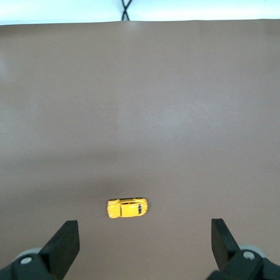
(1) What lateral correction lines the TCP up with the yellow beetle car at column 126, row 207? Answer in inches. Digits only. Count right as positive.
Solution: -2.9
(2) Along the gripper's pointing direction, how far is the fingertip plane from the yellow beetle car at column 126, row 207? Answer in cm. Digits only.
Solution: 40.6
